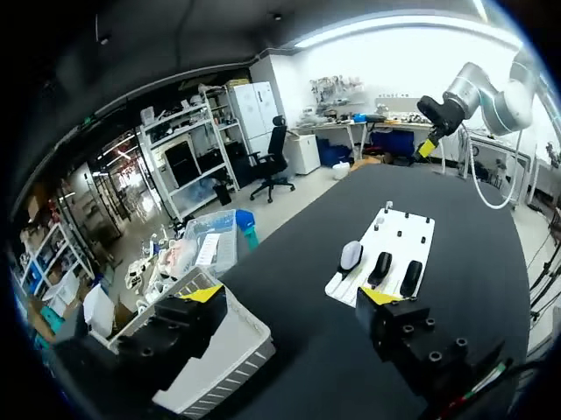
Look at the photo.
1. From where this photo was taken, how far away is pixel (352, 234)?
0.43m
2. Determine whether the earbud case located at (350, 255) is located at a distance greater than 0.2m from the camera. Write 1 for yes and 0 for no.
1
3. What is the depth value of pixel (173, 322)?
0.06m
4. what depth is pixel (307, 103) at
3.39m
